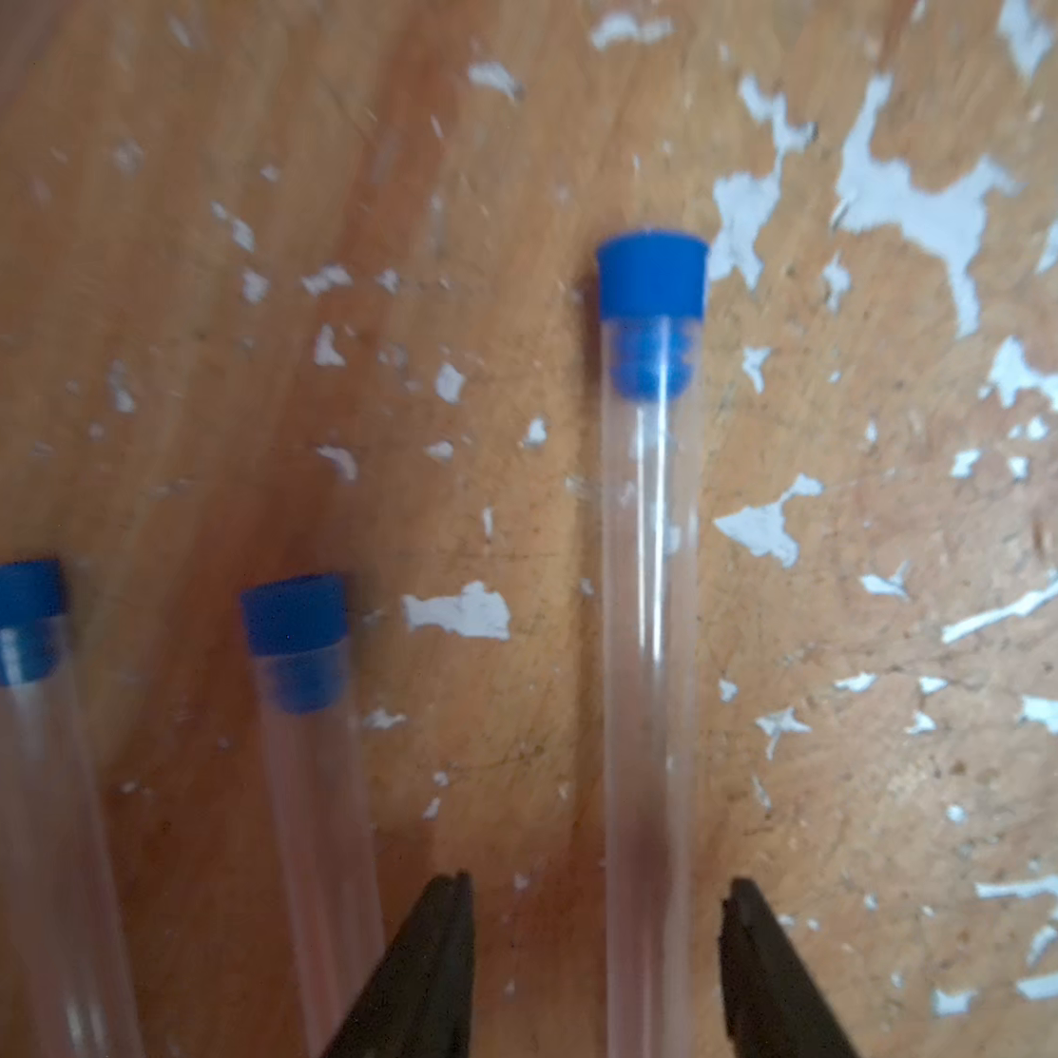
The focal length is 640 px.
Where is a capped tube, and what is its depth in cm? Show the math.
Position in the image: (650, 643)
Opposite edges: (603, 685), (694, 685)
Apparent size = 694 - 603 = 91 px
Actual size ~ 1.6 cm
Depth = focal length * actual size / apparent size = 640 * 1.6 / 91 = 11.3 cm
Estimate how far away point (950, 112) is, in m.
0.094
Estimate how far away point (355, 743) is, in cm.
11.8
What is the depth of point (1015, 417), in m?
0.097
